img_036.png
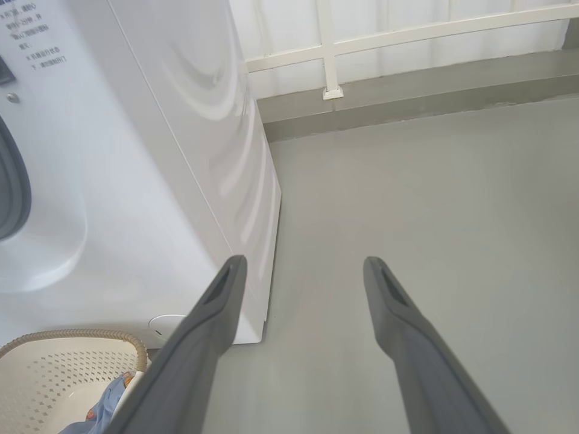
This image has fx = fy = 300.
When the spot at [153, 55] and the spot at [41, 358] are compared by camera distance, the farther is the spot at [41, 358].
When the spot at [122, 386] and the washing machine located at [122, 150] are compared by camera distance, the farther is the spot at [122, 386].
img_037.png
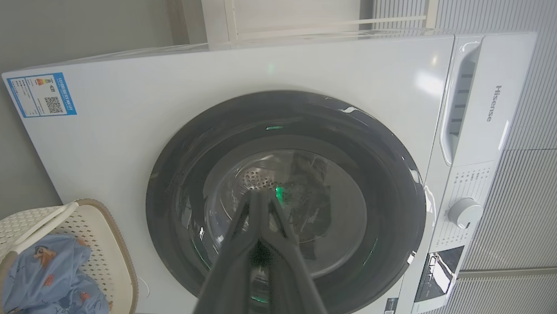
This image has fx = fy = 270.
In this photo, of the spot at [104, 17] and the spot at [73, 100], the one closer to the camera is the spot at [73, 100].
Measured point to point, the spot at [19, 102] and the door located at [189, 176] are 30.4 cm apart.
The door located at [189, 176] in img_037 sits 43.7 cm from the camera.
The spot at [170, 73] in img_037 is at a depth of 39.5 cm.
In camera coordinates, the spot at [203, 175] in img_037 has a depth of 44.7 cm.
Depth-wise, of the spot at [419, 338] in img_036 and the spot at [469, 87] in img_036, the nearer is the spot at [419, 338] in img_036.
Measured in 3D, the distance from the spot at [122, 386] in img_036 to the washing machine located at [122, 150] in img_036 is 31.9 cm.
